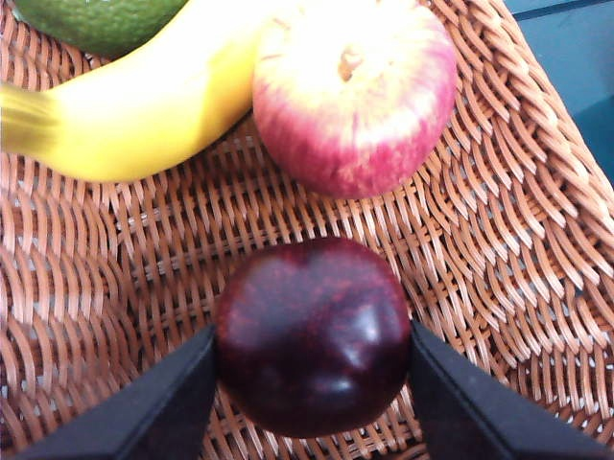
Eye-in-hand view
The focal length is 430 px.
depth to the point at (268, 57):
13.8 centimetres
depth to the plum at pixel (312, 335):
10.2 centimetres
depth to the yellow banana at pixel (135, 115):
13.8 centimetres
